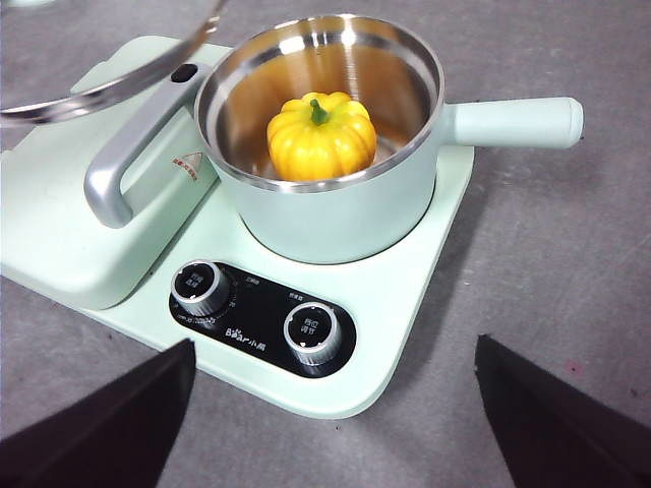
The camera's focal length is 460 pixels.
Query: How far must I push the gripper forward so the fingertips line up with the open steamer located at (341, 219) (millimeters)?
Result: Close to 156 mm.
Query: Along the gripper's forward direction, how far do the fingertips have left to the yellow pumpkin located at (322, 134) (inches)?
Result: Around 8.5 in to go.
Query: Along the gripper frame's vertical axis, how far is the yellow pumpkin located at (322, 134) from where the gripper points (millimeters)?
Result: You'd move 28 mm up.
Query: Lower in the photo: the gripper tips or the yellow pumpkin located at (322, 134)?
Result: The gripper tips are lower in the photo.
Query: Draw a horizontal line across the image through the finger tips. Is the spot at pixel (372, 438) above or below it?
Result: The spot at pixel (372, 438) appears below the finger tips in the image.
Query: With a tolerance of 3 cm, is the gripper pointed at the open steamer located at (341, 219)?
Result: yes
